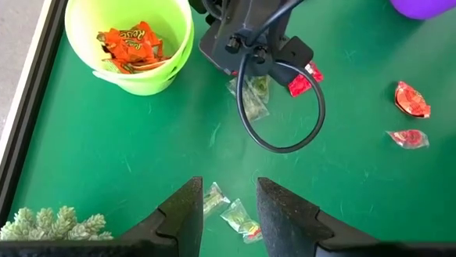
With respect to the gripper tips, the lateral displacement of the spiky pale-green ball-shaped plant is 20 cm left.
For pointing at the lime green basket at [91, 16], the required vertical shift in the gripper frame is up.
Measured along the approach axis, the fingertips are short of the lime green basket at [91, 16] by 27 cm.
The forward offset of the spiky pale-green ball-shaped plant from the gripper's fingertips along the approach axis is 13 cm.
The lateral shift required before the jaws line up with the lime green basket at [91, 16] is 16 cm left.
